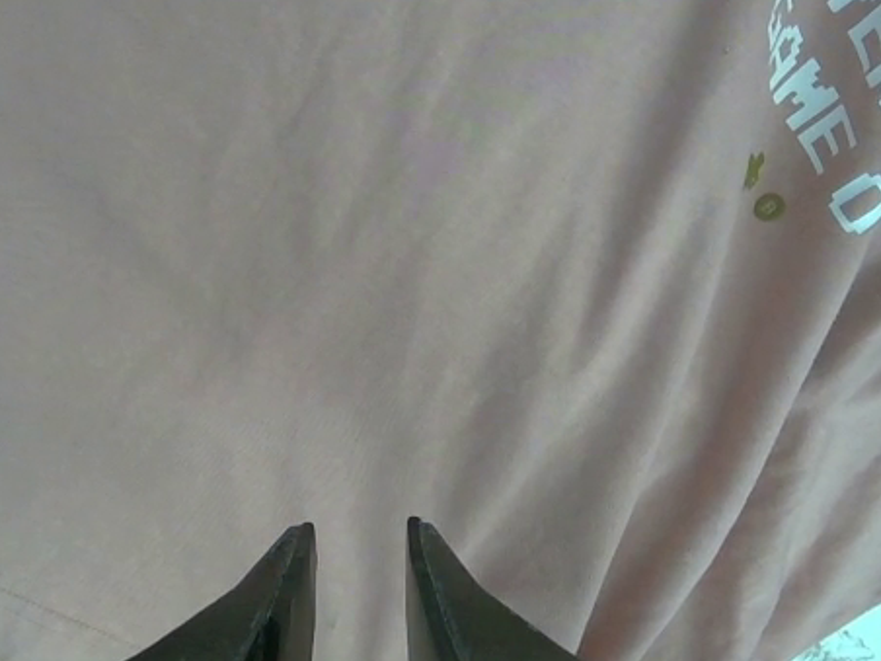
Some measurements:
How far do I shift left or right to line up with the cloth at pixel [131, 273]?
(1) 5.9 centimetres to the left (2) 5.9 centimetres to the right
-> 1
How far away from the viewer does the cloth sit?
(1) 19.8 centimetres (2) 37.7 centimetres
-> 1
